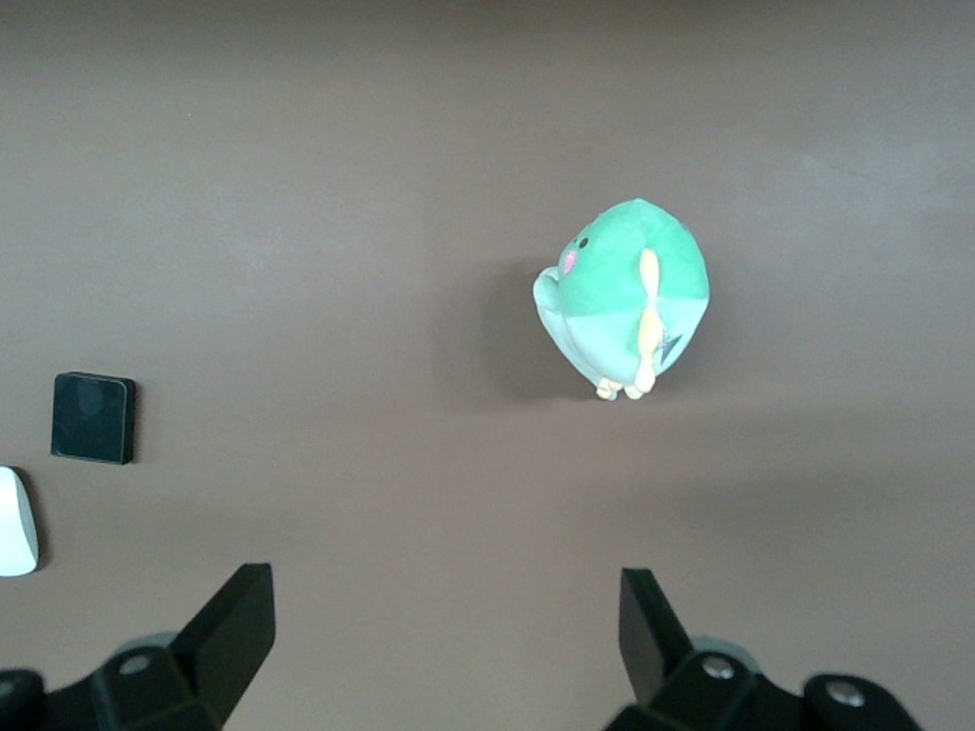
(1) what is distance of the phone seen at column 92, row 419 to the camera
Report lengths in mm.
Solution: 571 millimetres.
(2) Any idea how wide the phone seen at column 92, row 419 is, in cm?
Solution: 7.7 centimetres.
